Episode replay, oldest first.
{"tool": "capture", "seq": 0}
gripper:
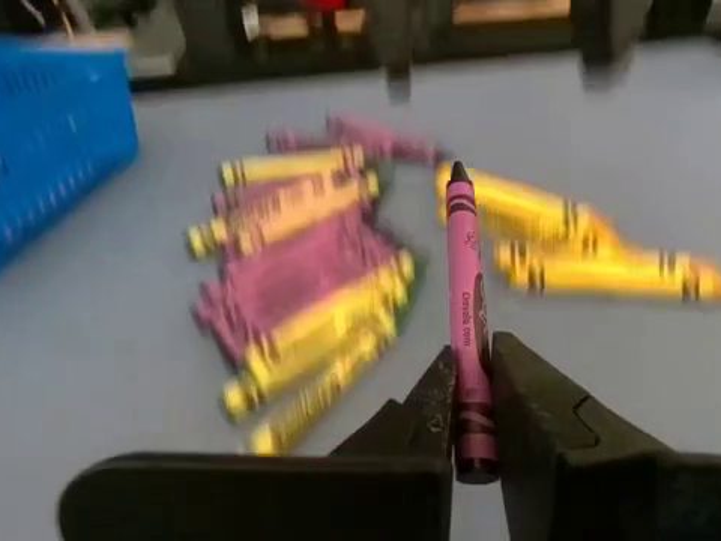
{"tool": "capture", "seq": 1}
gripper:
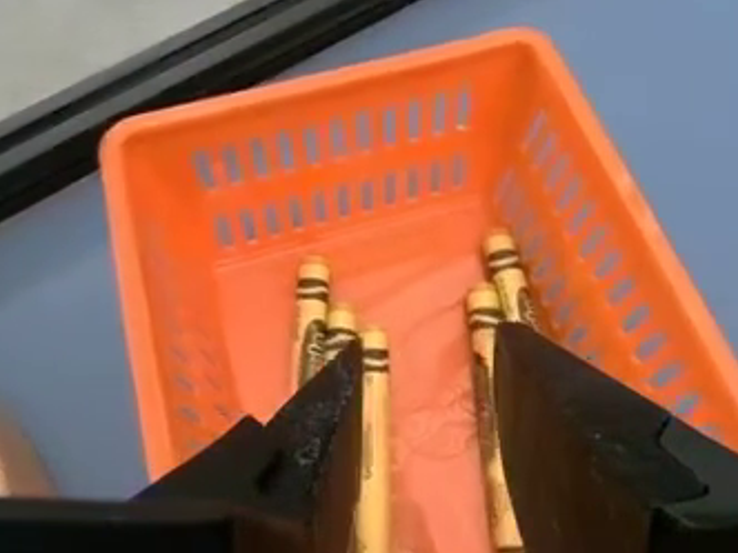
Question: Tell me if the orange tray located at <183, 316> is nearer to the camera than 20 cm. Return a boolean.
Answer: True

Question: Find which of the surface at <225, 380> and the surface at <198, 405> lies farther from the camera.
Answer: The surface at <225, 380>

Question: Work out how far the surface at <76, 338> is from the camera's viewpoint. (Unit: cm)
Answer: 20.4 cm

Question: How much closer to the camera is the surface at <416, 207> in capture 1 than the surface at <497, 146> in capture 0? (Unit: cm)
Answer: 6.3 cm

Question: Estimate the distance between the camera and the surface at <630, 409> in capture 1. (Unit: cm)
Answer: 7.6 cm

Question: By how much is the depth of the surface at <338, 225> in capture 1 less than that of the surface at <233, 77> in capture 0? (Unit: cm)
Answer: 15.6 cm

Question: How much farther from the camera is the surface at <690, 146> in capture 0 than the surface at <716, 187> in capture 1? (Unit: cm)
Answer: 3.5 cm

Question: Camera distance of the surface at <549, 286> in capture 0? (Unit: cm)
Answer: 19.3 cm

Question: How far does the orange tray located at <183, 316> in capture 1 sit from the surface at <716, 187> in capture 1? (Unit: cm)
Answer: 17.0 cm

